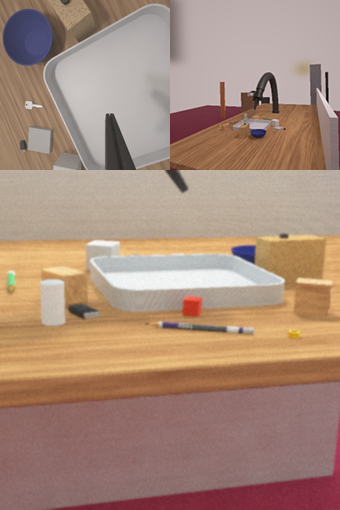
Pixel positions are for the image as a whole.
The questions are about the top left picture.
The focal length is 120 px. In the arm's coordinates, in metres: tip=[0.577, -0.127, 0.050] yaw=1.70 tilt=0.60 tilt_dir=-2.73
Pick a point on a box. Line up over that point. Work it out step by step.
Box: pixel (70, 11)
Spot straight below the gripper: (110, 96)
Error right in the image: about -0.058 m
Error up in the image: about 0.136 m
Image right, in the arm's axes = (cos(yaw), sin(yaw)) = (cos(1.70), sin(1.70)) = (-0.129, 0.992)
Image up, in the arm's axes = (-sin(yaw), cos(yaw)) = (-0.992, -0.129)
Move = error right * image right + error up * image up = -0.058 * (-0.129, 0.992) + 0.136 * (-0.992, -0.129) = (-0.127, -0.075) m
Target = tip + move = (0.577, -0.127) + (-0.127, -0.075) = (0.450, -0.202) m
Distance to move = sqrt((-0.127)^2 + (-0.075)^2) = 0.147 m
Lined up to begin with (within 0.02 m)? 0.147 >= 0.02, so no
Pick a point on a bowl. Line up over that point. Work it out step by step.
Bowl: pixel (27, 37)
Spot straight below the gripper: (110, 96)
Error right in the image: about -0.181 m
Error up in the image: about 0.128 m
Image right, in the arm's axes = (cos(yaw), sin(yaw)) = (cos(1.70), sin(1.70)) = (-0.129, 0.992)
Image up, in the arm's axes = (-sin(yaw), cos(yaw)) = (-0.992, -0.129)
Move = error right * image right + error up * image up = -0.181 * (-0.129, 0.992) + 0.128 * (-0.992, -0.129) = (-0.104, -0.196) m
Target = tip + move = (0.577, -0.127) + (-0.104, -0.196) = (0.473, -0.323) m
Distance to move = sqrt((-0.104)^2 + (-0.196)^2) = 0.222 m
Lined up to begin with (within 0.02 m)? 0.222 >= 0.02, so no
